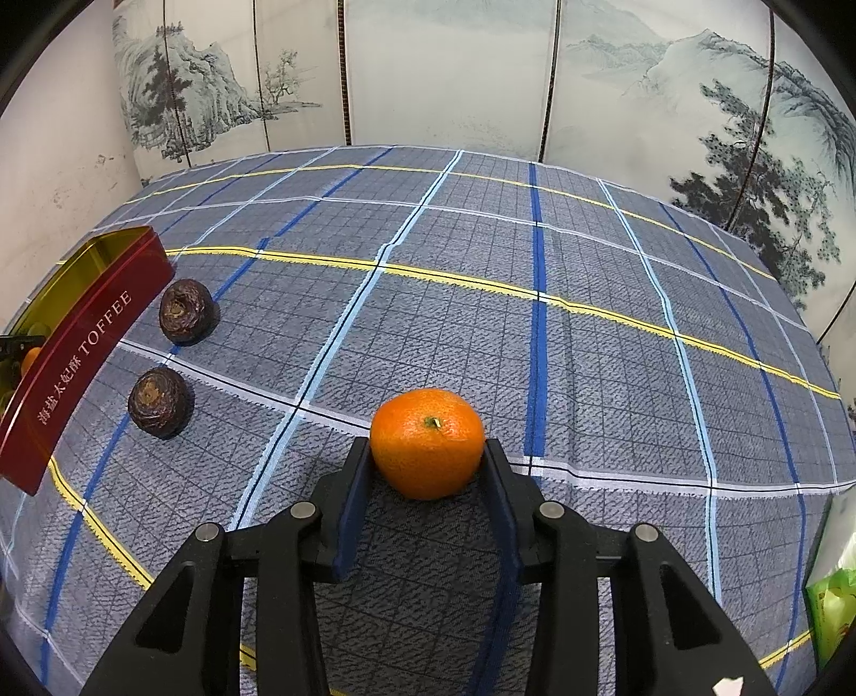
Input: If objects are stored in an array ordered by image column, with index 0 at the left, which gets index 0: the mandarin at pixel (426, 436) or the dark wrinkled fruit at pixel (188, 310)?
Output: the dark wrinkled fruit
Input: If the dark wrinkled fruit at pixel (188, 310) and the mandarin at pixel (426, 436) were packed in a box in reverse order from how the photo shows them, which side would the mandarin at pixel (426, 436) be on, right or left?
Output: left
